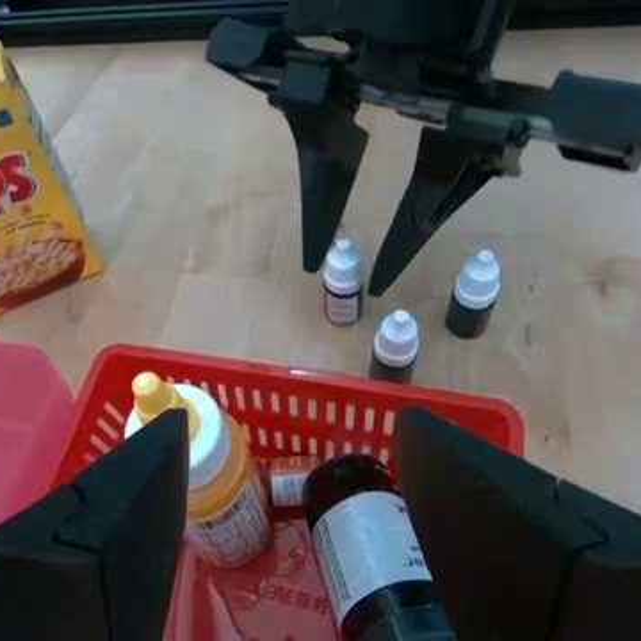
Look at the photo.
<question>In a y-up frame laid over the photo, is the y component of the offset vector from the yellow-capped bottle located at (228, 513) toward the dark bottle located at (478, 278) positive or negative?</question>
<answer>positive</answer>
<question>Suppose I flip the picture like a mirror. Where does the yellow-capped bottle located at (228, 513) land relative to the dark bottle located at (478, 278): left or right?</question>
<answer>right</answer>
<question>If the robot exchanged the positions of the dark bottle located at (478, 278) and the yellow-capped bottle located at (228, 513), would the dark bottle located at (478, 278) appear on the left or right of the yellow-capped bottle located at (228, 513)?</question>
<answer>left</answer>
